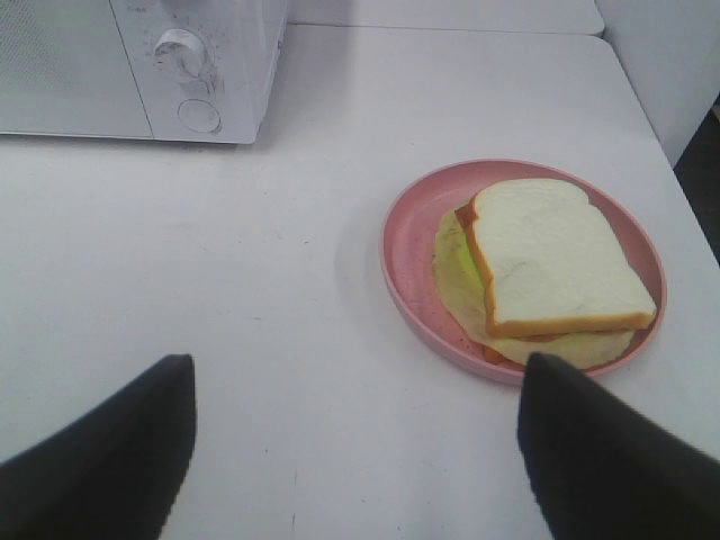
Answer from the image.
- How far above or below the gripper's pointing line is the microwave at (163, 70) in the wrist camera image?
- Moving 45 mm up aligns it.
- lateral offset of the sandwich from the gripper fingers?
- For the sandwich: 123 mm to the right.
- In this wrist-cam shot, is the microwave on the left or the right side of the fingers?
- Should be left.
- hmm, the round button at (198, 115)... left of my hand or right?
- Left for the round button at (198, 115).
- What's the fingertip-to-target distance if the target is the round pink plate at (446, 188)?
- Estimated at 381 mm.
